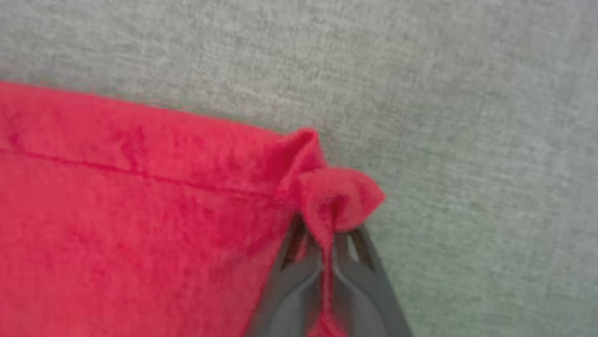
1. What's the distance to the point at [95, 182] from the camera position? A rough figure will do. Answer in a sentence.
The depth is 99 millimetres.
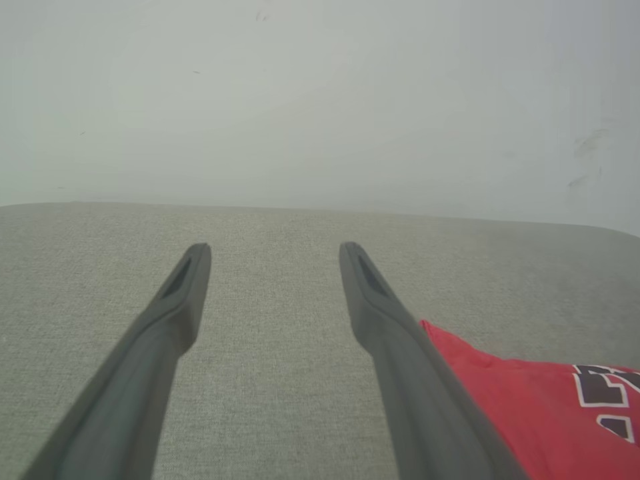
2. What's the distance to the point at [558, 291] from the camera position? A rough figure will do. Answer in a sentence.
The depth is 377 millimetres.
